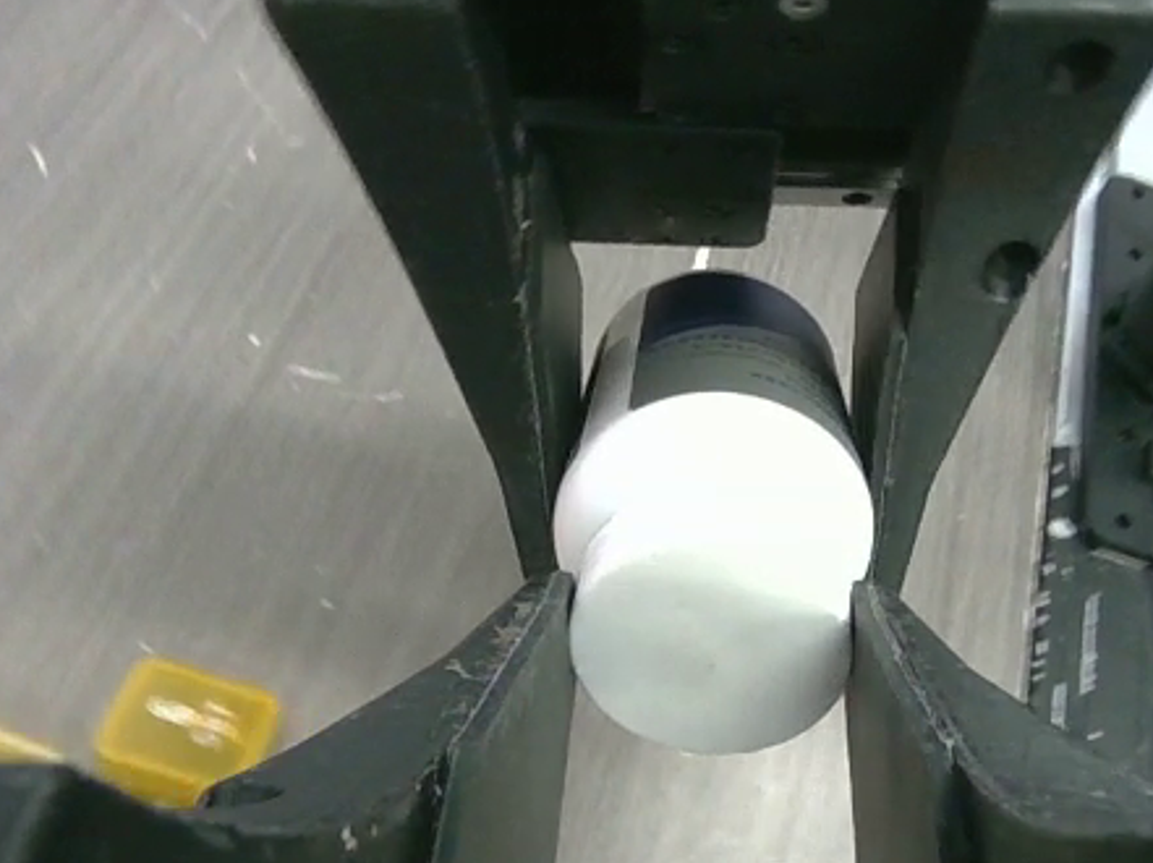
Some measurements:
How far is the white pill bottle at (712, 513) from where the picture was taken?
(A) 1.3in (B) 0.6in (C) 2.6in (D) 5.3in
(D) 5.3in
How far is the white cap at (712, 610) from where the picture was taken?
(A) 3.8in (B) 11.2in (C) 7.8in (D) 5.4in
(D) 5.4in
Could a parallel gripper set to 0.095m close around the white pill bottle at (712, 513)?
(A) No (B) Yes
(B) Yes
